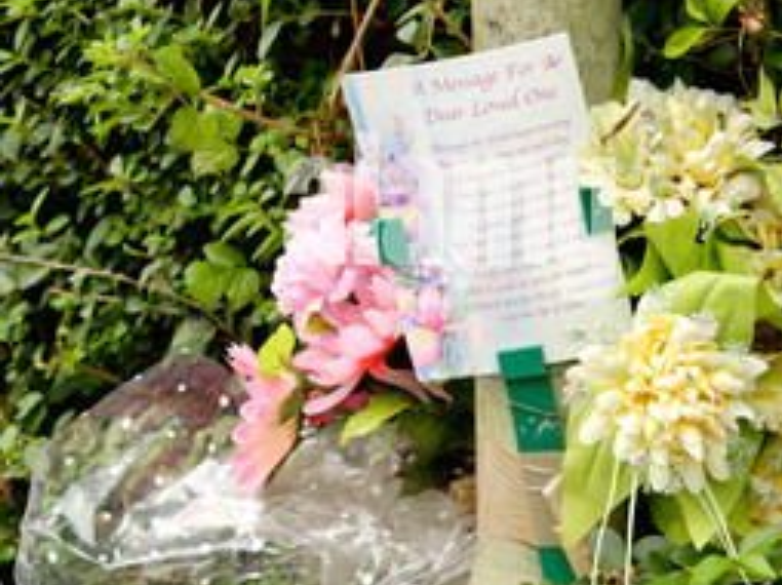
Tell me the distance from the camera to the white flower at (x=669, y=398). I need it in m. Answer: 0.997
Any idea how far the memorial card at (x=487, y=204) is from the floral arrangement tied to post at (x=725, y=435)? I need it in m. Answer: 0.173
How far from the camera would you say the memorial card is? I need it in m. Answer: 1.095
